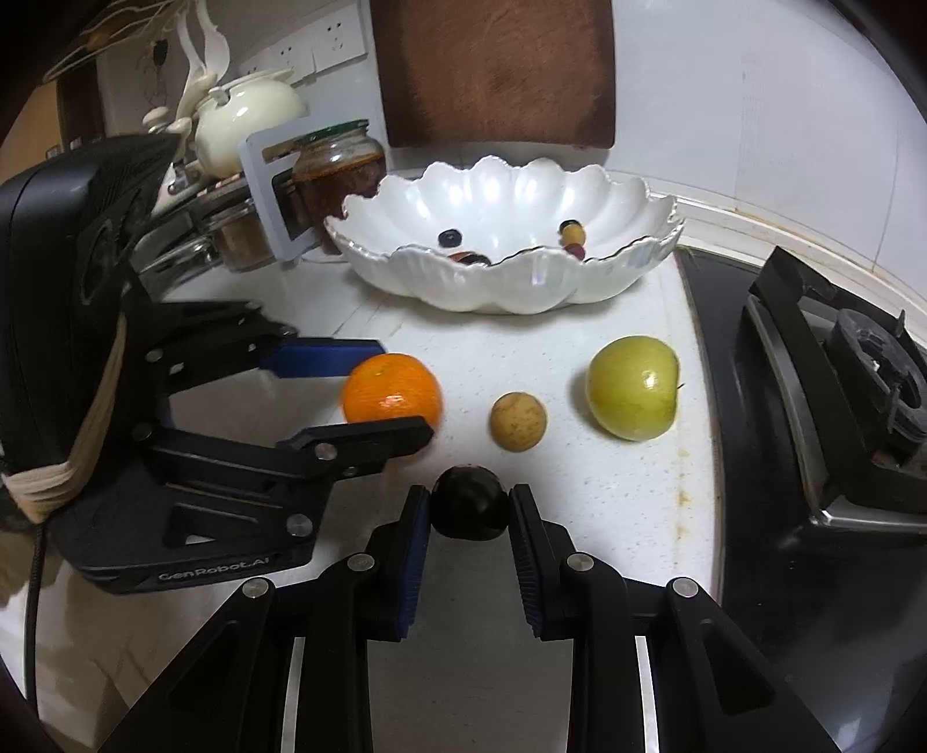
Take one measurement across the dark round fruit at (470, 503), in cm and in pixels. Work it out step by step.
Real size ≈ 2.6 cm
Endpoints: (466, 539), (475, 466)
Size in the image = sqrt((475 - 466)^2 + (539 - 466)^2) = 74 px
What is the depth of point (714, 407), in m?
0.169
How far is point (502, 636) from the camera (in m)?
0.111
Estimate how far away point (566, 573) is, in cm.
7.5
